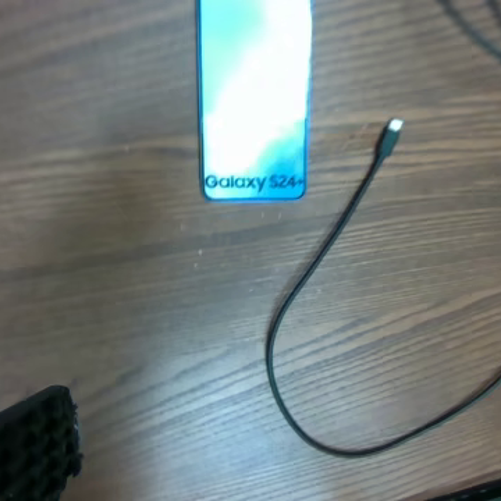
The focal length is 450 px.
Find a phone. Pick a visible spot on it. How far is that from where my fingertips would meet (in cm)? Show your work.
Where the fingertips would meet: at (290, 411), depth ≈ 9.5 cm
Phone: at (255, 32), depth ≈ 30.0 cm
Forward = object depth − fingertip depth = 30.0 − 9.5 = 20.5 cm
Right of the fingertips ≈ -2.6 cm
Down from the fingertips ≈ -17.9 cm
Distance = √(forward² + right² + down²) = √(20.5² + (-2.6)² + (-17.9)²) = 27.3 cm
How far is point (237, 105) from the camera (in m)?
0.309
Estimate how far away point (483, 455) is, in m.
0.440
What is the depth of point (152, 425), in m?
0.360
